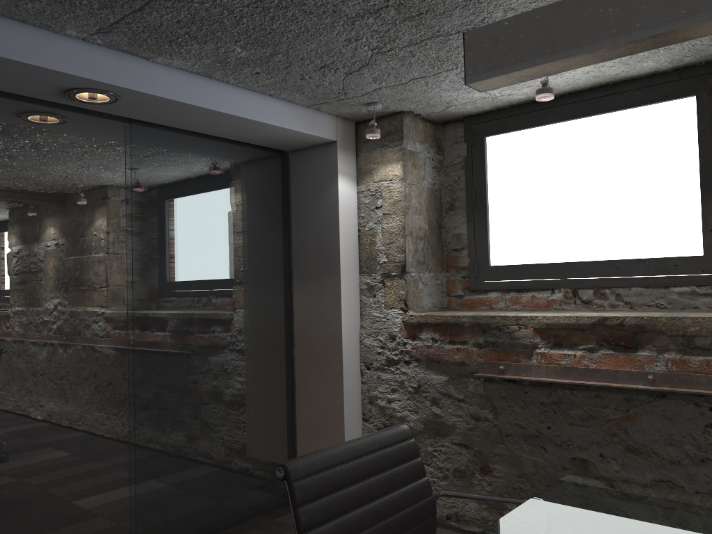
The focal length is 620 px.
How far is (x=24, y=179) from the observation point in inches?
97.9

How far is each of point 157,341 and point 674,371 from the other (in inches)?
87.4

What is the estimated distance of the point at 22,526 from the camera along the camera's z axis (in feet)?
7.96

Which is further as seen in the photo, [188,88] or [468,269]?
[468,269]

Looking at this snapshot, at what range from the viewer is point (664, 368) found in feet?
7.92

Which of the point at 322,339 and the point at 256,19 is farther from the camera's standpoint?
the point at 322,339

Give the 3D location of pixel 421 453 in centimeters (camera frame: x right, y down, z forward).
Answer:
(33, 96, 316)

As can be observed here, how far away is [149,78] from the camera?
97.7 inches

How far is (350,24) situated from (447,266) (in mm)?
1652

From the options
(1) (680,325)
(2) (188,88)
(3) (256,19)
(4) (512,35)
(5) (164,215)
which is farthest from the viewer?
(5) (164,215)

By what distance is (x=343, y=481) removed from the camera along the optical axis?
1.41 metres

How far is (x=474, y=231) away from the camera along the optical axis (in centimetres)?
340

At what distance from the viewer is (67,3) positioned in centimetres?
198

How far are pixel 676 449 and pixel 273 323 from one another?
2043mm

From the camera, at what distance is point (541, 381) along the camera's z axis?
8.83 ft

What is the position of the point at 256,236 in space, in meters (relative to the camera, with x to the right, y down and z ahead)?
(-0.54, -0.17, 3.38)

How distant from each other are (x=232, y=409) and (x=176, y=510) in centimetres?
54

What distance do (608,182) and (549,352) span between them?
896 mm

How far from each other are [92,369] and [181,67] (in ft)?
4.42

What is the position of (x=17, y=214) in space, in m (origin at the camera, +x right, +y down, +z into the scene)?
(-1.35, -0.21, 2.46)

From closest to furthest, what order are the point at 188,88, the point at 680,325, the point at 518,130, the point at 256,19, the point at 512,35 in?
the point at 512,35
the point at 256,19
the point at 680,325
the point at 188,88
the point at 518,130

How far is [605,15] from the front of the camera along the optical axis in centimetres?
111

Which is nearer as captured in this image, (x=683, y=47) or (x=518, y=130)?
(x=683, y=47)
